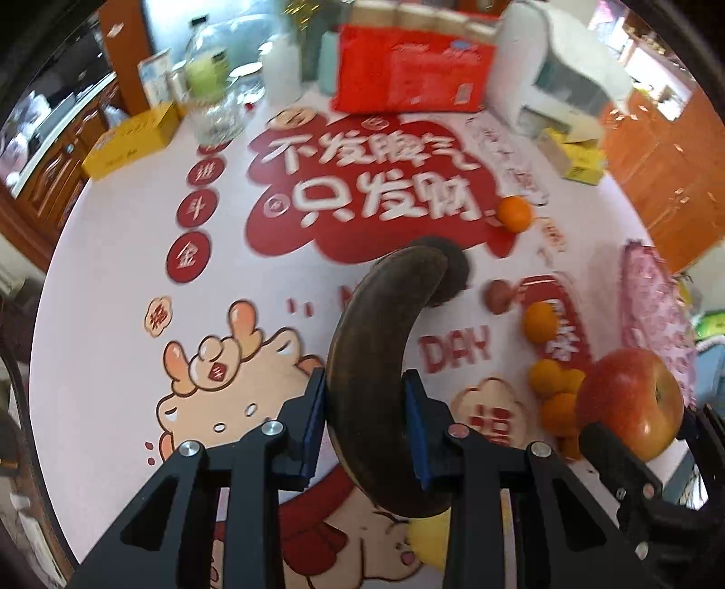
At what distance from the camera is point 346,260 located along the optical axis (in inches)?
9.92

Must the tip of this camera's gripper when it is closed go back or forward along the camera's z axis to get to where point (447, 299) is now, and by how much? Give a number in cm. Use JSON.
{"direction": "forward", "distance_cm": 9.5}

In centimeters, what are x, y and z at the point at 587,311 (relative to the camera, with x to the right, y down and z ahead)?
(27.8, 0.5, 26.0)

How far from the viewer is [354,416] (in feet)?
0.328

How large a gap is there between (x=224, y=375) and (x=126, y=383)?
0.113 metres

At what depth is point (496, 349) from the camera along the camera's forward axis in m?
0.232

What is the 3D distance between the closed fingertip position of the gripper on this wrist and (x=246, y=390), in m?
0.118

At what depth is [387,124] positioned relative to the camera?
1.145 feet

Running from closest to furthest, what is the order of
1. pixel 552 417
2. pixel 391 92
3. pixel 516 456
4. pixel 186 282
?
pixel 516 456, pixel 552 417, pixel 186 282, pixel 391 92

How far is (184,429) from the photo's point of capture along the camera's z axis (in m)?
0.182

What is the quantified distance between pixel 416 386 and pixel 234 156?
1.171 feet

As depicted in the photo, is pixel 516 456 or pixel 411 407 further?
pixel 411 407

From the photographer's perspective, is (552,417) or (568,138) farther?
(568,138)

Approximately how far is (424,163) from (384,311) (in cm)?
28.6

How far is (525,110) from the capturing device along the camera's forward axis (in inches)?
13.49

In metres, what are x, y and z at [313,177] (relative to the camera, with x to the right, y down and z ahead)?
(-0.054, -0.148, 0.291)

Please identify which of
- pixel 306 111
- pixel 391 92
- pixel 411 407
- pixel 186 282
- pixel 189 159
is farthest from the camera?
pixel 306 111

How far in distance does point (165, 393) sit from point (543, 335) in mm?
342

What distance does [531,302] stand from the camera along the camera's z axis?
254 millimetres

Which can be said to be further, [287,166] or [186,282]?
[287,166]

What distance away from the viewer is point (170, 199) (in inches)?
10.57

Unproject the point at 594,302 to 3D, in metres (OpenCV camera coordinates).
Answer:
(0.302, -0.007, 0.266)

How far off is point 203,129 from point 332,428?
16.09 inches

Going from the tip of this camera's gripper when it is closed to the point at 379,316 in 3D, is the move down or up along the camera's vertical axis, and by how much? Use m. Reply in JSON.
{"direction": "up", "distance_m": 0.031}

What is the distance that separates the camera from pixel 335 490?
0.178 metres

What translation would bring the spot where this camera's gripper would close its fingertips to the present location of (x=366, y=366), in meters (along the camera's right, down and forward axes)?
(0.003, -0.012, -0.025)

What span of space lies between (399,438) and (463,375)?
139 millimetres
